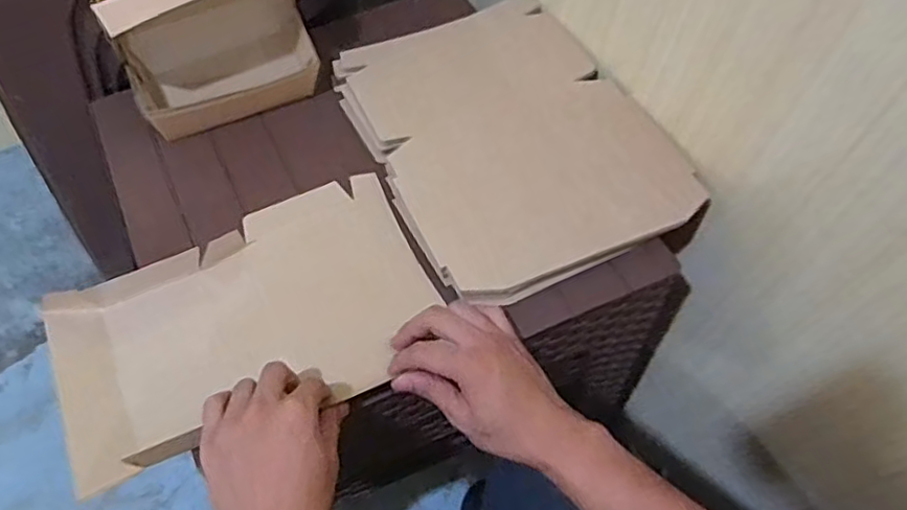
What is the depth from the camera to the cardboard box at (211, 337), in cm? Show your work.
Edge pixels: (57, 399), (420, 261)
Real size parallel to the image plane ≈ 33.5 cm
Apparent size = √((420 − 57)² + (399 − 261)²) = 388 px
Focal length ≈ 680 px
Depth = focal length × real size / apparent size = 680 × 33.5 / 388 = 58.7 cm
